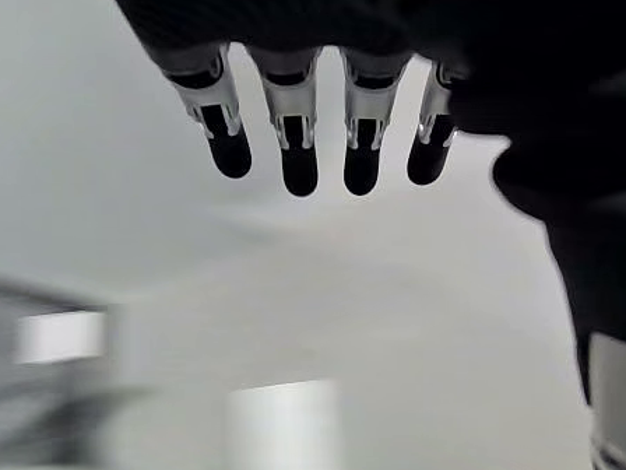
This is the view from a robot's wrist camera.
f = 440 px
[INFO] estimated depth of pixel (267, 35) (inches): 3.2
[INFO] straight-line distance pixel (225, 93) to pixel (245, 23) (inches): 2.5
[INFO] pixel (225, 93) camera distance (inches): 5.6
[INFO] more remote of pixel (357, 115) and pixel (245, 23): pixel (357, 115)
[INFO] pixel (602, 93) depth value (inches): 2.1
